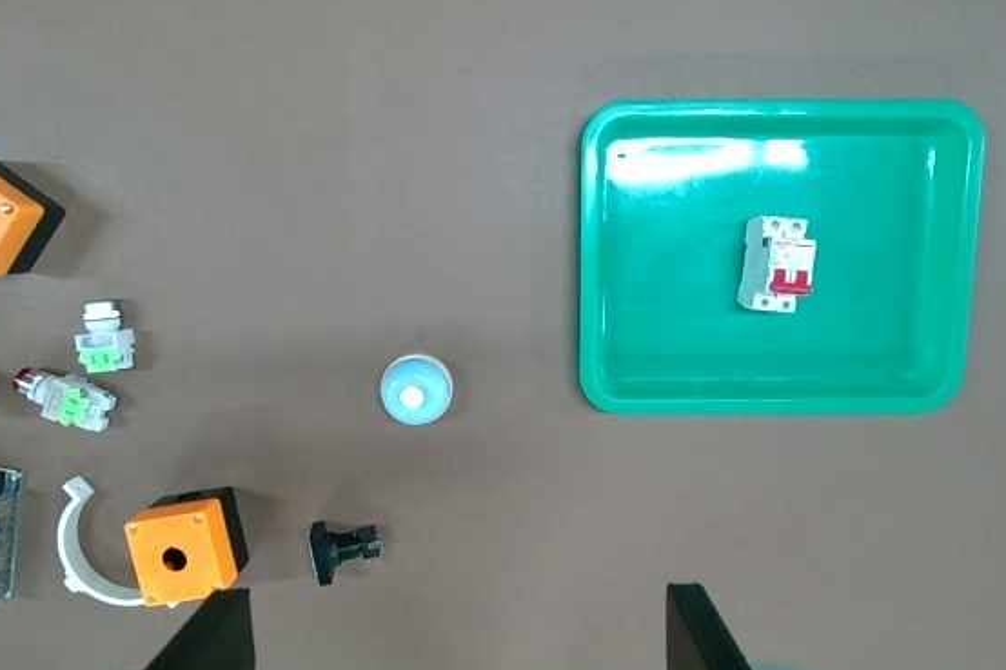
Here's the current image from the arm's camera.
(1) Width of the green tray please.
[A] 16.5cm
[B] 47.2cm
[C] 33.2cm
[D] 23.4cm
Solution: [C] 33.2cm
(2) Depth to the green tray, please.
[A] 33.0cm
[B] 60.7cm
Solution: [B] 60.7cm
